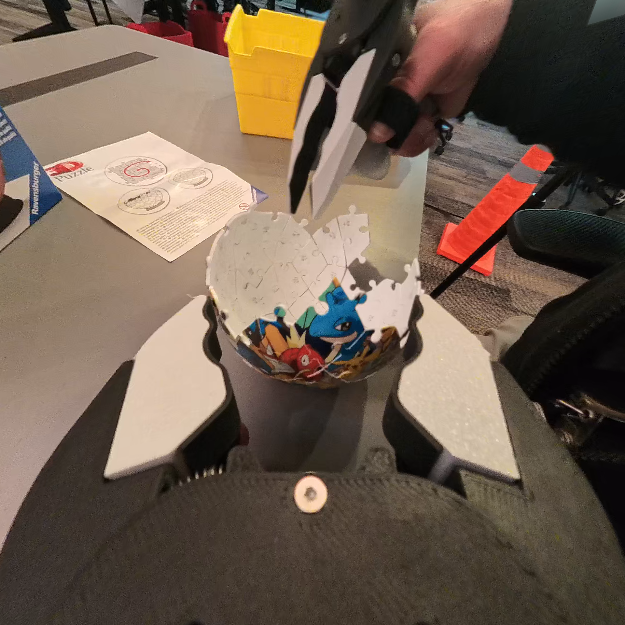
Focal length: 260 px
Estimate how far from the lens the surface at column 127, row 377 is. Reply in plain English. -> The z-distance from the camera to the surface at column 127, row 377 is 78 millimeters.
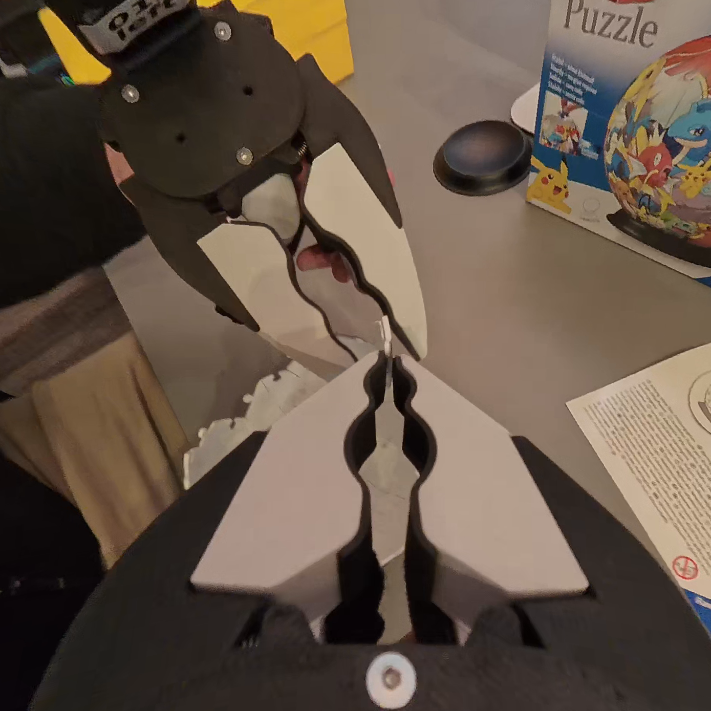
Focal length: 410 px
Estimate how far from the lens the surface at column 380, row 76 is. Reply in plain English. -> The z-distance from the camera to the surface at column 380, row 76 is 500 millimeters.
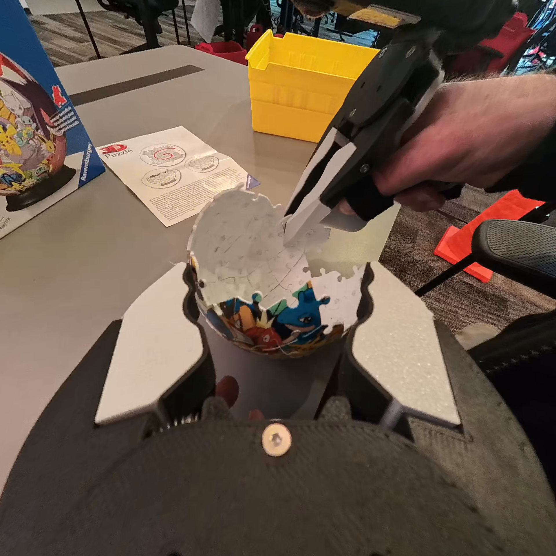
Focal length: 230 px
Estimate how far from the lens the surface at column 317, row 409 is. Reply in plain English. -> The z-distance from the camera to the surface at column 317, row 409 is 185 millimeters.
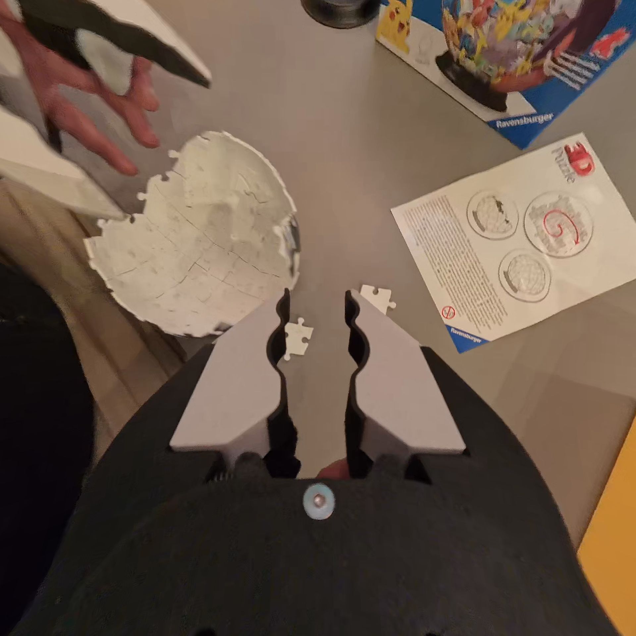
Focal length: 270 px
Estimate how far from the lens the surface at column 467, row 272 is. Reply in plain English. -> The z-distance from the camera to the surface at column 467, row 272 is 249 millimeters.
